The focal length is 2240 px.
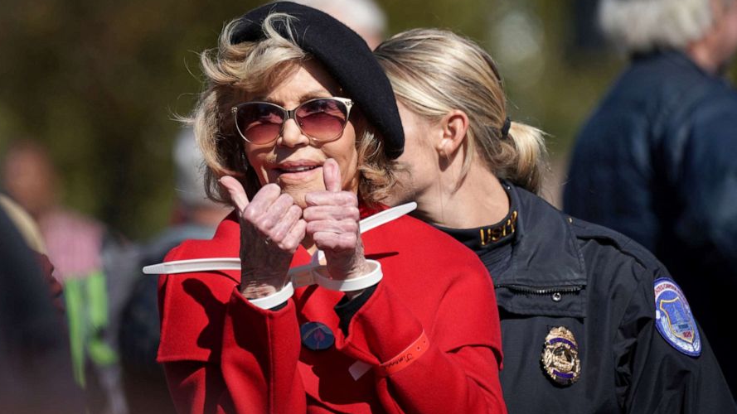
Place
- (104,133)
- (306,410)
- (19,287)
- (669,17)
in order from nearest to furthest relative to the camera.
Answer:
1. (19,287)
2. (306,410)
3. (669,17)
4. (104,133)

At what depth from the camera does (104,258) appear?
10.7 metres

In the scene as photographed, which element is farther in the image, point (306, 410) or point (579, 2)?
point (579, 2)

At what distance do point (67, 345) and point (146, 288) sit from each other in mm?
4606

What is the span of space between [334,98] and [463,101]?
1.05 m

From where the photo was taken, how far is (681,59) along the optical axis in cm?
786

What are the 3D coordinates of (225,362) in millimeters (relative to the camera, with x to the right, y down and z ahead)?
(-265, 289, 4170)

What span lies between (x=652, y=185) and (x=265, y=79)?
3264mm

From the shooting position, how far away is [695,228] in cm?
720

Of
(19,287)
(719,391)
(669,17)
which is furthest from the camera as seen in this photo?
(669,17)

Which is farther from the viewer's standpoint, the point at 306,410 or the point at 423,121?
the point at 423,121

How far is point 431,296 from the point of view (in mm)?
4508

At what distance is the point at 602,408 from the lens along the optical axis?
4.92 metres

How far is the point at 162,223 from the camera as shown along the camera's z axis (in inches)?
809

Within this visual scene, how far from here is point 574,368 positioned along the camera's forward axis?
4911mm

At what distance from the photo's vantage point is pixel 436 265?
462 centimetres

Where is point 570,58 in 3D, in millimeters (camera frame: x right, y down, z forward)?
(2994, -2202, 33174)

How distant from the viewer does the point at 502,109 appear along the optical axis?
18.6ft

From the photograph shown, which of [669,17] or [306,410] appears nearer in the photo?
[306,410]

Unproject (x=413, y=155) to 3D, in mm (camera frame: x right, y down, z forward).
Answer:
(108, -125, 5390)

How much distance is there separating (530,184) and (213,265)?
1.72 metres

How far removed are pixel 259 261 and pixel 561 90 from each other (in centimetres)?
2772

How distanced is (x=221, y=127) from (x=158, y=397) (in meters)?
2.98
